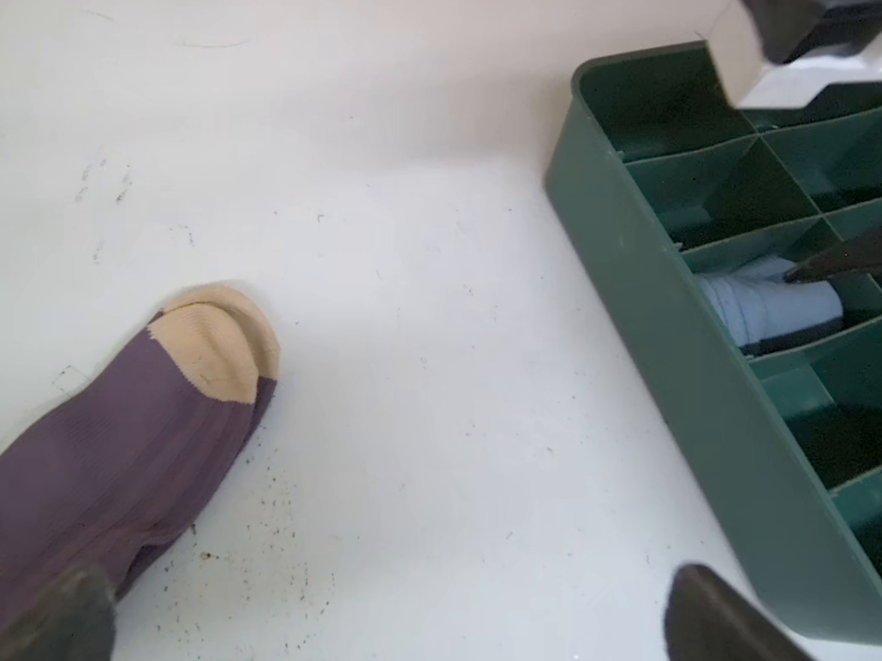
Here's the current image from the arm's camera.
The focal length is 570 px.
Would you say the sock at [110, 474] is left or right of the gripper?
left
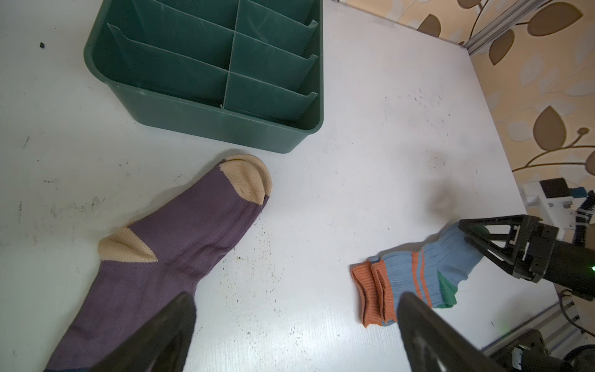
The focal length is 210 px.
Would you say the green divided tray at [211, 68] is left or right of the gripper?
left
